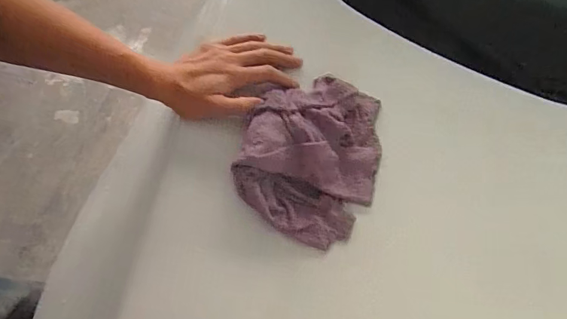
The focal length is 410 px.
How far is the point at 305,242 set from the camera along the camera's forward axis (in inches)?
16.93

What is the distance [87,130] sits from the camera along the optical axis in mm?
1516

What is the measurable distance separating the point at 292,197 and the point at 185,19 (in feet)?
4.999

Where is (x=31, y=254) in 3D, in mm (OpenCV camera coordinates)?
(-823, 312, 1350)

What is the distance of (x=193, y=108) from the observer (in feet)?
1.493

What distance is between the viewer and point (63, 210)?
4.674 ft

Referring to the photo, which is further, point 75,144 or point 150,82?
point 75,144

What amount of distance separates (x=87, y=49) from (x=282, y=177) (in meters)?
0.234

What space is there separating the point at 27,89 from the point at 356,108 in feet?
4.702

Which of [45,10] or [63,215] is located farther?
[63,215]

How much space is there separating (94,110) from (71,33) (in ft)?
4.075

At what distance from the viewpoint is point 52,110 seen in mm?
1497

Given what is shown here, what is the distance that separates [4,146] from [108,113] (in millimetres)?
358

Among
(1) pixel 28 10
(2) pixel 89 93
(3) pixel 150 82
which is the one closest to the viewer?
(1) pixel 28 10

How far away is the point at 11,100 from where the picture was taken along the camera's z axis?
146.9cm

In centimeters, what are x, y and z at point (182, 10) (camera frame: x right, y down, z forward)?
(-42.9, -63.4, 175.3)

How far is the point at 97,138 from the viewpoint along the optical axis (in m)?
1.518

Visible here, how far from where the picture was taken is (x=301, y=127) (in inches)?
17.34

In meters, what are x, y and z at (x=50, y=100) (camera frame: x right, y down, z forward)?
(-0.848, -0.217, 1.502)

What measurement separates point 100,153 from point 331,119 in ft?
4.212

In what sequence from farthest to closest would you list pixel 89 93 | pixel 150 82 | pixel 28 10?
pixel 89 93 > pixel 150 82 > pixel 28 10

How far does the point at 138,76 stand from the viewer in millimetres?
432

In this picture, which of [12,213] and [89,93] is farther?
[89,93]
